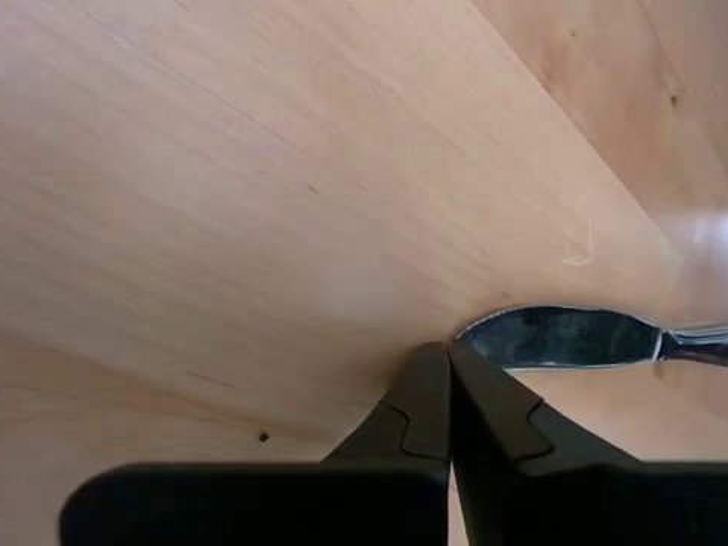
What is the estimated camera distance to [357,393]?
0.308 ft

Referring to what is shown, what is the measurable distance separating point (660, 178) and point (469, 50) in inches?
3.99

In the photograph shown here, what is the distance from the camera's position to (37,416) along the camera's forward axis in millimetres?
66

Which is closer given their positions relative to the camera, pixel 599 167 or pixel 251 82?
pixel 251 82

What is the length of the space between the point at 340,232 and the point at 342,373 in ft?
0.085

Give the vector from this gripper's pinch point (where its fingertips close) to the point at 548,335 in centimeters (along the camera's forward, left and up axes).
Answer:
(2.2, -3.3, 0.3)

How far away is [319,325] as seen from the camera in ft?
0.283

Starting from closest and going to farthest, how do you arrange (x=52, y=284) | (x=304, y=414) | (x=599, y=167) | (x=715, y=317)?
(x=52, y=284), (x=304, y=414), (x=599, y=167), (x=715, y=317)

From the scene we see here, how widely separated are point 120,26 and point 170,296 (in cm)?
3.6

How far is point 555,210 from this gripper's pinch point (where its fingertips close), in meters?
0.052

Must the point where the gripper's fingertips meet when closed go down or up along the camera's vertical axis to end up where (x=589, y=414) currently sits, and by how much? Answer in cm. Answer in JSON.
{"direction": "down", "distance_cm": 2.5}

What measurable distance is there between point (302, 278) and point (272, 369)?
1.6 centimetres

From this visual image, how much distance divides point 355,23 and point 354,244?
0.037 metres

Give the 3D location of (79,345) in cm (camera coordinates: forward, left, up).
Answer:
(6.7, 3.8, -1.0)

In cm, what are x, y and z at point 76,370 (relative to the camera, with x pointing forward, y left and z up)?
(6.8, 3.8, -1.3)

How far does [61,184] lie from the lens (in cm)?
6.4

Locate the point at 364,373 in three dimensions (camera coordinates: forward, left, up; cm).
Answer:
(9.4, 0.0, -1.9)

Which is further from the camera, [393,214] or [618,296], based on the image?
[618,296]

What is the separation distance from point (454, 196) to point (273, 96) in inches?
1.72

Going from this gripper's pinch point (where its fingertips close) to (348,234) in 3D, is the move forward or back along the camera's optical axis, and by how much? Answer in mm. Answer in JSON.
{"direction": "back", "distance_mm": 20}

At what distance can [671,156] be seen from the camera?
16.2 cm

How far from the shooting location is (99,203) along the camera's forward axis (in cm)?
6.6

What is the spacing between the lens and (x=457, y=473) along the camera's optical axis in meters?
0.087

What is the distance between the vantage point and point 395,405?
72 mm

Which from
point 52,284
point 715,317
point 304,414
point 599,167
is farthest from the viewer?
point 715,317

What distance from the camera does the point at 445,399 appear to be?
74 millimetres
